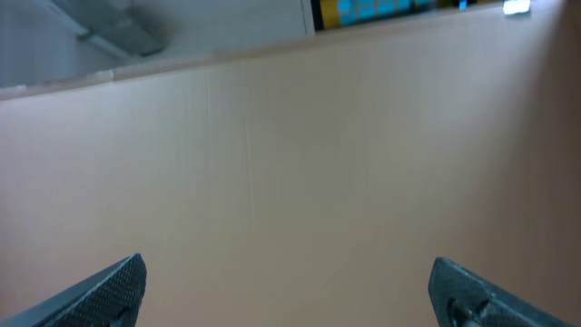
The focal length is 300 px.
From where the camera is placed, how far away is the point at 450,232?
0.595m

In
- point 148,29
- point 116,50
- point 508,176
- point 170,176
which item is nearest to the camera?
point 508,176

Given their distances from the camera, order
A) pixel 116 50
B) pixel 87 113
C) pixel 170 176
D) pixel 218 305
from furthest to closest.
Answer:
pixel 116 50 → pixel 87 113 → pixel 170 176 → pixel 218 305

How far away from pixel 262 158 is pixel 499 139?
19.50 inches

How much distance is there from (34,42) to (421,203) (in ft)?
9.738

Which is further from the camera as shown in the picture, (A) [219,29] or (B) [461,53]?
(A) [219,29]

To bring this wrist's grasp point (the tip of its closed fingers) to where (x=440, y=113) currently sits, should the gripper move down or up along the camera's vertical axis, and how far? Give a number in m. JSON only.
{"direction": "up", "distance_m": 0.137}

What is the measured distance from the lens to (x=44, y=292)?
753 millimetres

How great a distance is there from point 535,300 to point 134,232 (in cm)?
87.1

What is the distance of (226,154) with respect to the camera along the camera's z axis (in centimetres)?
69.6

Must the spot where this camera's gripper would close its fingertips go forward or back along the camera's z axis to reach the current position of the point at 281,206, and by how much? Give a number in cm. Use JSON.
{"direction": "forward", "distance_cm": 56.7}

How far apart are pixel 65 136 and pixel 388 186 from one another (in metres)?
0.832

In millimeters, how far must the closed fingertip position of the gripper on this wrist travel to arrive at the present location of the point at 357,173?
564

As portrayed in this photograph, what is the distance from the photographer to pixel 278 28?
239.3 centimetres

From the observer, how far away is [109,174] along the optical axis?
749 mm

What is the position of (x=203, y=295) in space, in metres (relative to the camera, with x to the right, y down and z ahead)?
(-0.194, 0.308, 0.678)

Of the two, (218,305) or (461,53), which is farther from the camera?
(218,305)

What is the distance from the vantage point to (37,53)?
7.419ft

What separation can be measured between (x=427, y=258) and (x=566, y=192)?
28.9cm

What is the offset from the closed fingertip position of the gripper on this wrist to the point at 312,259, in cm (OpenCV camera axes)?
(5.5, 17.6, 54.6)

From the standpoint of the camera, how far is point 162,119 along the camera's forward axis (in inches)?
28.91

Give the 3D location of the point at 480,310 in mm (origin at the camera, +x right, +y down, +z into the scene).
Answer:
(47, 36, 70)

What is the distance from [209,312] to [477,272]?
1.901ft

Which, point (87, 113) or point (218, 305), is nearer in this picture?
point (218, 305)

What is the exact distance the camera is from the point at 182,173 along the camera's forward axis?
71.3 cm

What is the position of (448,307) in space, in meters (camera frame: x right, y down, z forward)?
(0.047, 0.042, 0.084)

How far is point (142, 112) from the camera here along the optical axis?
747mm
